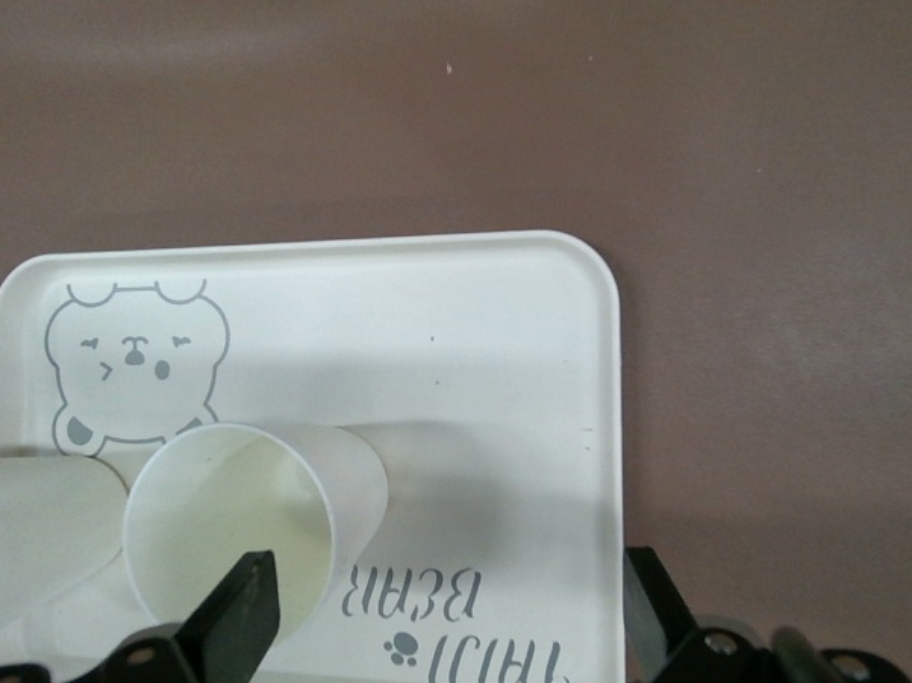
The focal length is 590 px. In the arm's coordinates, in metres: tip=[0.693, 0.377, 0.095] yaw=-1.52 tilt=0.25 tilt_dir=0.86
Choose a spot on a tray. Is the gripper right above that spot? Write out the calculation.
Tray: pixel (462, 350)
Spot straight below the gripper: (502, 492)
Error right in the image ≈ -0.017 m
Error up in the image ≈ 0.063 m
Image right, in the arm's axes = (cos(yaw), sin(yaw)) = (cos(-1.52), sin(-1.52)) = (0.051, -0.999)
Image up, in the arm's axes = (-sin(yaw), cos(yaw)) = (0.999, 0.051)
Move = error right × image right + error up × image up = -0.017 × (0.051, -0.999) + 0.063 × (0.999, 0.051) = (0.062, 0.020) m
New position = tip + move = (0.693, 0.377) + (0.062, 0.020) = (0.755, 0.397) m
Length of the move = √(0.062² + 0.020²) = 0.065 m
Lined up (within 0.02 m)? 0.065 ≥ 0.02, so no
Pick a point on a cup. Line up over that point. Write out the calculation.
Cup: pixel (190, 515)
Spot straight below the gripper: (502, 492)
Error right in the image ≈ -0.116 m
Error up in the image ≈ -0.002 m
Image right, in the arm's axes = (cos(yaw), sin(yaw)) = (cos(-1.52), sin(-1.52)) = (0.051, -0.999)
Image up, in the arm's axes = (-sin(yaw), cos(yaw)) = (0.999, 0.051)
Move = error right × image right + error up × image up = -0.116 × (0.051, -0.999) + (-0.002) × (0.999, 0.051) = (-0.008, 0.116) m
New position = tip + move = (0.693, 0.377) + (-0.008, 0.116) = (0.685, 0.493) m
Length of the move = √((-0.008)² + 0.116²) = 0.116 m
Already lined up (within 0.02 m)? 0.116 ≥ 0.02, so no
